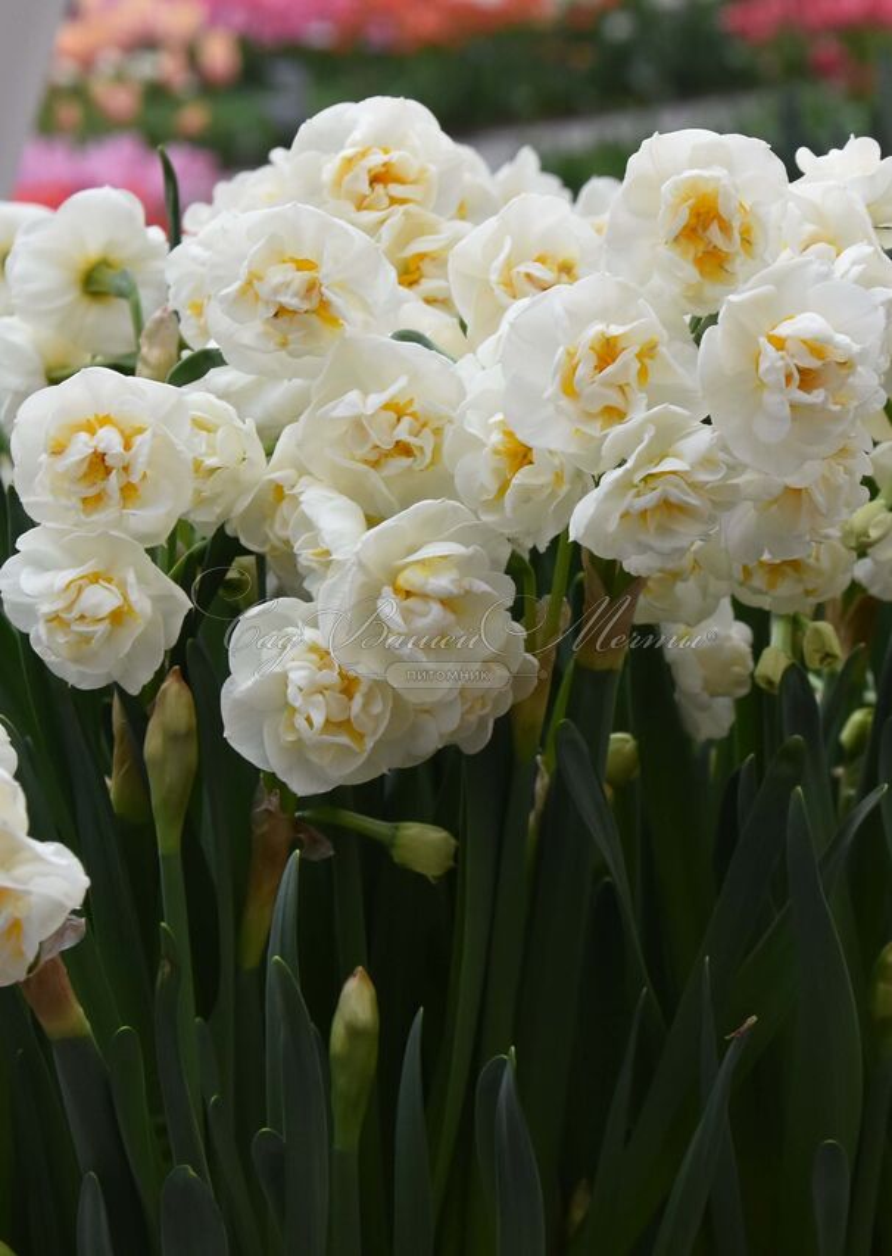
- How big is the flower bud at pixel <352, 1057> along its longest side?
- 4.8 cm
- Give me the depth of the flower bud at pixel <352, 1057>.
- 72.4 cm
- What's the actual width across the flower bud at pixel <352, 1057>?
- 1.3 cm
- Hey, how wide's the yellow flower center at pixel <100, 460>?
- 2.6 cm
